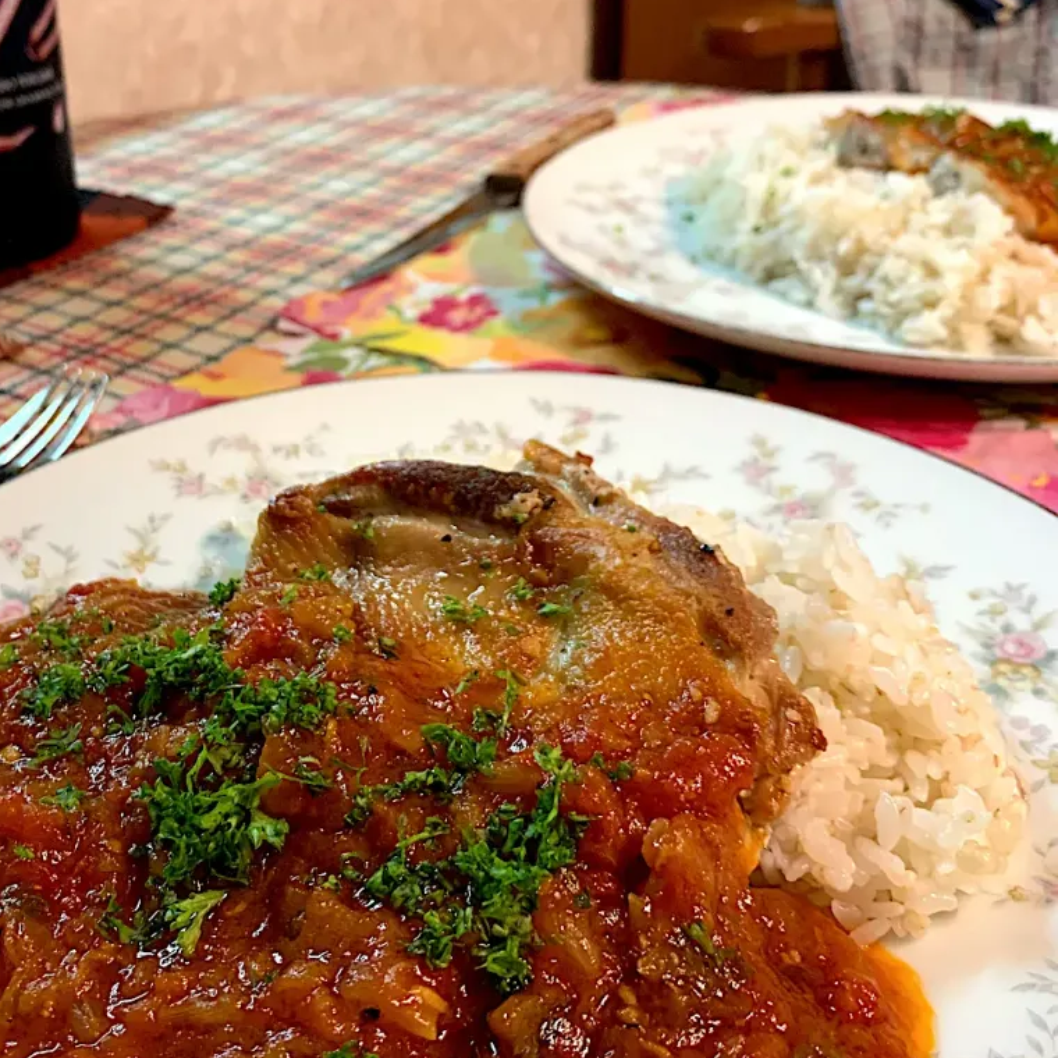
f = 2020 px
Input: What depth would a depth sensor at the camera report for the knife blade at pixel column 480, row 198?
Output: That's 756mm.
Input: depth from camera for the spot at pixel column 532, row 622
Output: 472mm, roughly.
Input: From where the camera stands, is the spot at pixel column 201, row 458 or the spot at pixel column 224, row 75 closer?
Output: Pretty sure it's the spot at pixel column 201, row 458.
Input: Let me know the depth of the spot at pixel column 1005, row 208.
Output: About 672mm from the camera.
